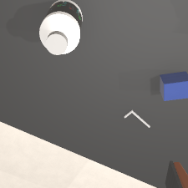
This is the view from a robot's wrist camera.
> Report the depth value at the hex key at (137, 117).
0.611 m
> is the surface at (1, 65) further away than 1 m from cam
Nope
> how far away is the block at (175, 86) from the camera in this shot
0.530 m
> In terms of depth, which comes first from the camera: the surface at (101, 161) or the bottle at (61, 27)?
The bottle at (61, 27)
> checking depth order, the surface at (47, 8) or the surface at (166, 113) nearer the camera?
The surface at (47, 8)
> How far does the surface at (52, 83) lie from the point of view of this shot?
0.576 m
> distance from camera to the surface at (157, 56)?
0.545 m
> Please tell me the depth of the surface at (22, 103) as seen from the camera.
0.599 m
